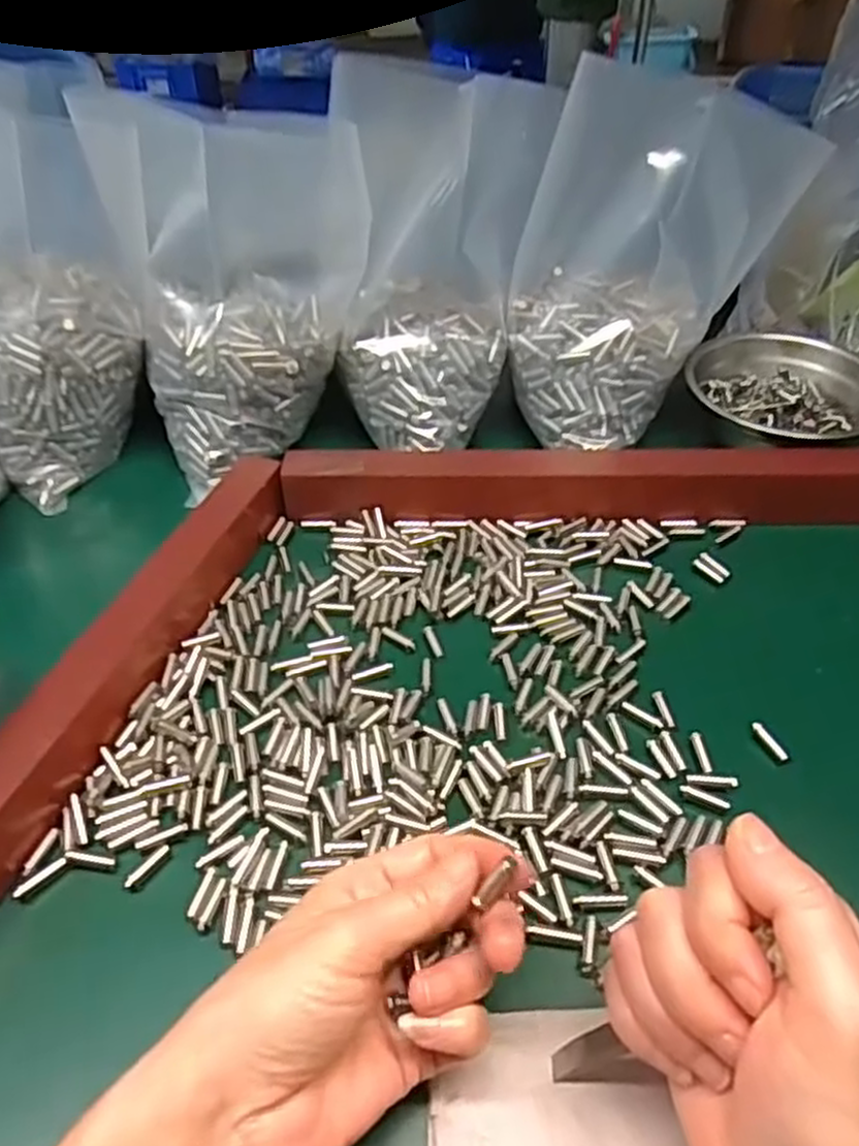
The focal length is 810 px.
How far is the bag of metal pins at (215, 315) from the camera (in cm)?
49.3
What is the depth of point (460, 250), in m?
0.429
